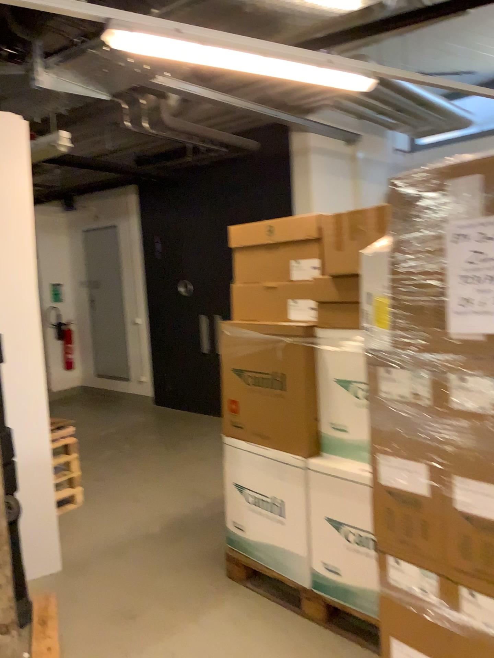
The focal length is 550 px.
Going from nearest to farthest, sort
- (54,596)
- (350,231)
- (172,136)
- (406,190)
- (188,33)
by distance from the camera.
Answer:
(406,190) → (350,231) → (188,33) → (54,596) → (172,136)

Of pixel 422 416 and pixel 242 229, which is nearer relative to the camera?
pixel 422 416

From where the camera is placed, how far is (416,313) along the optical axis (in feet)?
5.15

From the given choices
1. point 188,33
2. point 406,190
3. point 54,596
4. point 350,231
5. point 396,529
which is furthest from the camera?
point 54,596

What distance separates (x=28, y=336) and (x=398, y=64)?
267 centimetres

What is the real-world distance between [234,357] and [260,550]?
99cm

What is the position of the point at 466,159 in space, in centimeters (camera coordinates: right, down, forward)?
(58, -43, 145)

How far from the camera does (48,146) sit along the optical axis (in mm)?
4035

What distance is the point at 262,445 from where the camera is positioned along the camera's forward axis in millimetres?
2736

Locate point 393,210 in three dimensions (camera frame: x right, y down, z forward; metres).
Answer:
(0.43, -0.32, 1.60)

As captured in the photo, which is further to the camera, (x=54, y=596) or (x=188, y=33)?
(x=54, y=596)

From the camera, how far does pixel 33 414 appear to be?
120 inches

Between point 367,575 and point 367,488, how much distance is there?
0.44 metres

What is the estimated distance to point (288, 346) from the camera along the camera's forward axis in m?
2.57

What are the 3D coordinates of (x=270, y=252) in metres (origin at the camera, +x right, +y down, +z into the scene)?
(0.12, -0.35, 2.75)

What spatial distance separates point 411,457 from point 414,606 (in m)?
0.49

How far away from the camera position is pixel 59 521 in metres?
3.73

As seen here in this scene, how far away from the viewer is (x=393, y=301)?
163 centimetres

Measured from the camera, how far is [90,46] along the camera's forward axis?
2.87 metres

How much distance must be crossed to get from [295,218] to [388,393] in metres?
1.21

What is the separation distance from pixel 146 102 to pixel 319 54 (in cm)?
143

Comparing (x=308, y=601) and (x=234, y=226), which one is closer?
(x=308, y=601)

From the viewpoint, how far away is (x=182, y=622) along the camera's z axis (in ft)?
8.45
